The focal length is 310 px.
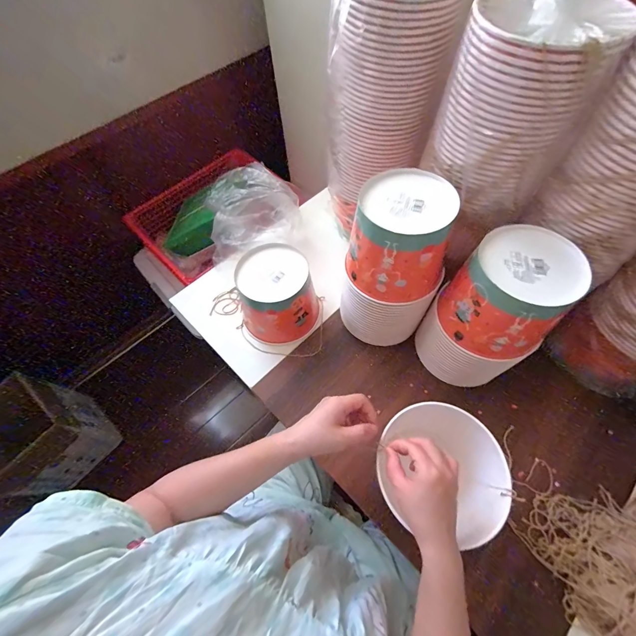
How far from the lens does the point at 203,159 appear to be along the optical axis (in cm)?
101.0

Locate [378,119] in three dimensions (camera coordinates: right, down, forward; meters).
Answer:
(0.096, -0.317, 0.499)

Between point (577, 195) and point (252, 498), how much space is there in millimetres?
645

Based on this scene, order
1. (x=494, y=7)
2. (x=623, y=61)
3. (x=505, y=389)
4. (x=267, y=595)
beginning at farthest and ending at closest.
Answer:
(x=505, y=389)
(x=494, y=7)
(x=623, y=61)
(x=267, y=595)

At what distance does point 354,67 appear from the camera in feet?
1.469

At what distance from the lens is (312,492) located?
587 millimetres

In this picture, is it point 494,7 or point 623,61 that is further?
point 494,7

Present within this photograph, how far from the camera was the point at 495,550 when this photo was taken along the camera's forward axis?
0.472 meters

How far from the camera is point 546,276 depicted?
0.392 metres

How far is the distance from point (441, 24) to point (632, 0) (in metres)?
0.195

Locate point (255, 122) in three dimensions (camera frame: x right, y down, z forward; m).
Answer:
(-0.213, -0.667, 1.068)

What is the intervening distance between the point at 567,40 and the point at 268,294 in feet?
1.492

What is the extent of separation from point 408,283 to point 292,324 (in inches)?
9.05

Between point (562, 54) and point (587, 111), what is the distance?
71 millimetres

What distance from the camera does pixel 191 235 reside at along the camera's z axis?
915 mm

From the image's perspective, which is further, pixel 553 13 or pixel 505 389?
pixel 505 389

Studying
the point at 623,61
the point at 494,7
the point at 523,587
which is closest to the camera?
the point at 623,61

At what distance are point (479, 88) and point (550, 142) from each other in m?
0.103

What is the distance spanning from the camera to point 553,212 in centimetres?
41.2

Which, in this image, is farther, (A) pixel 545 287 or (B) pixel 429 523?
(A) pixel 545 287

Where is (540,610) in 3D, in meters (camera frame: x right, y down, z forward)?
(0.308, 0.405, 0.434)

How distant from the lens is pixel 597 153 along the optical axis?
346mm

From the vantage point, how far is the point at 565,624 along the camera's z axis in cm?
42.3
